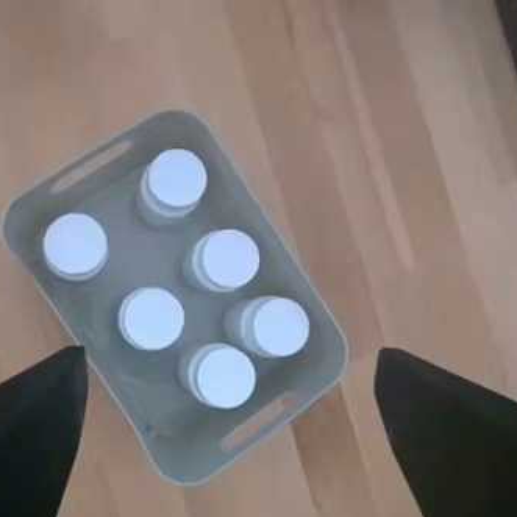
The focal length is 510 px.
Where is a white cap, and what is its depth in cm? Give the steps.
Pixel: (150, 313)
Edges: (119, 319), (183, 319)
Size in the image = 183 - 119 = 64 px
Actual size ≈ 3.8 cm
Distance from the camera = focal length · actual size / size in the image = 510 · 3.8 / 64 = 30.3 cm
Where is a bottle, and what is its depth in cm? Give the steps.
Pixel: (217, 374)
Edges: (217, 344), (217, 406)
Size in the image = 406 - 344 = 62 px
Actual size ≈ 3.7 cm
Distance from the camera = focal length · actual size / size in the image = 510 · 3.7 / 62 = 30.4 cm
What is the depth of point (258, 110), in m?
0.392
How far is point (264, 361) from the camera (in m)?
0.346
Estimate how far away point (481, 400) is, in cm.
7.4
